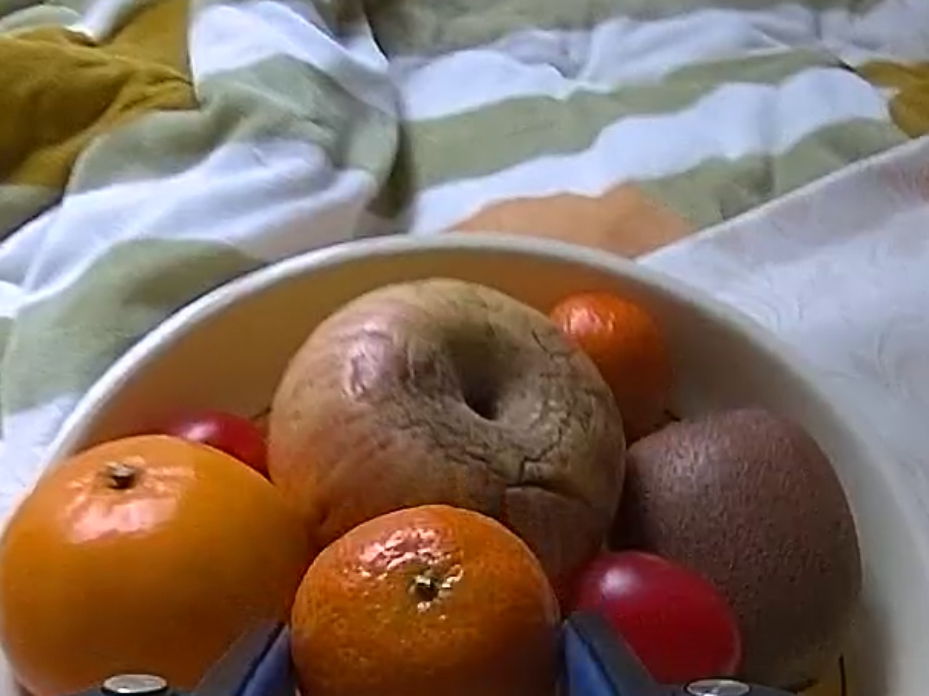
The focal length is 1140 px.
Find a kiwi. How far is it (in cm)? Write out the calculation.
Location: (732, 493)
Opposite edges: (658, 428), (845, 629)
Apparent span = sqrt((845 - 658)^2 + (629 - 428)^2) = 275 px
Actual span ≈ 5.6 cm
Distance from the camera = focal length * actual span / apparent span = 1140 * 5.6 / 275 = 23.2 cm
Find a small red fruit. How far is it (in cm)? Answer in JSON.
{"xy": [663, 611], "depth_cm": 19.4}
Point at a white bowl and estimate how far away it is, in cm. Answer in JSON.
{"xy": [221, 348], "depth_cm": 25.1}
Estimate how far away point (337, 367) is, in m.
0.20
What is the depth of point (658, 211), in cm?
52.5
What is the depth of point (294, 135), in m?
0.51
